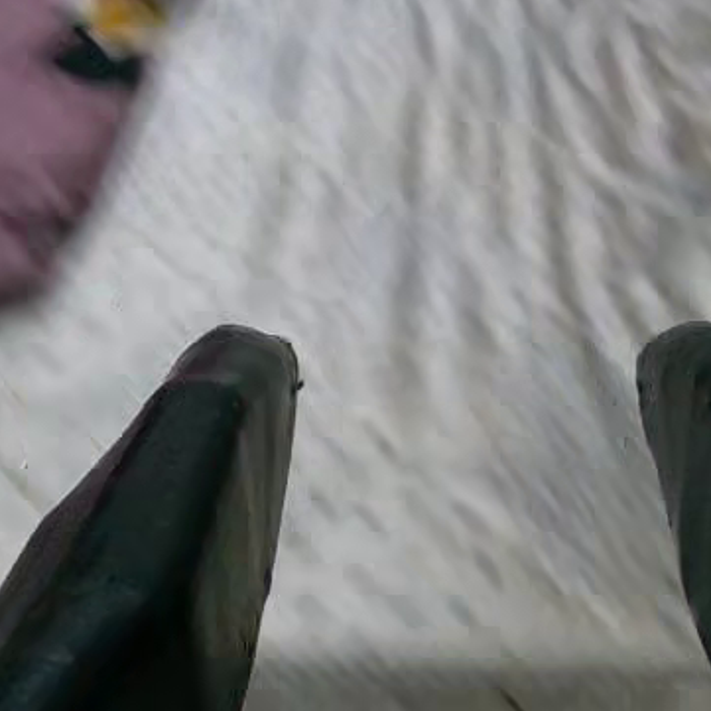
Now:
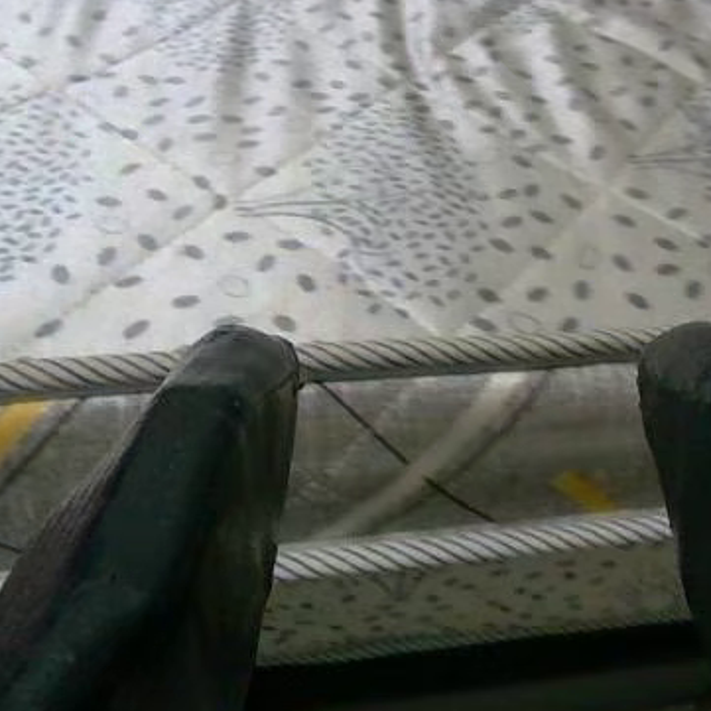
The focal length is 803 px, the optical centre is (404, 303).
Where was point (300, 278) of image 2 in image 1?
[475, 556]
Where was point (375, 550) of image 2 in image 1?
out of view
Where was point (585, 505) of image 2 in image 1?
out of view
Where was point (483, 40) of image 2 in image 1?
[651, 274]
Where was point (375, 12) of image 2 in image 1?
[541, 239]
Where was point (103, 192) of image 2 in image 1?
hidden
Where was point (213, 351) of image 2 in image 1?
on the gripper
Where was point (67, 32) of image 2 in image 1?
[242, 250]
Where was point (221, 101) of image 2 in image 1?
[390, 335]
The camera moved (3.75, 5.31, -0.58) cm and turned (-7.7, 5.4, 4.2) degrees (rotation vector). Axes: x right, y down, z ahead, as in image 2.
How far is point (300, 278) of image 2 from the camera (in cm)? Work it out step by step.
Match in image 1: (475, 556)
Lens distortion: small
With the camera's turn undone = (475, 556) rotated by (7.7, -5.4, -4.2) degrees = (412, 438)
Shift in y = 438 - 278 = 160 px
Pixels from centre = 438 - 303 = 135 px
Depth = (focal length · move down - pixels from centre · move ahead) / shift = (803 · 5.31 - 135 · (-0.58)) / 160 = (4263.93 - (-78.3)) / 160 = 4342.23 / 160 = 27.1 cm
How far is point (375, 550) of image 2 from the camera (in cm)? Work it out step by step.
Match in image 1: out of view, so can't triangulate
Depth by eye ≈ 27.4 cm
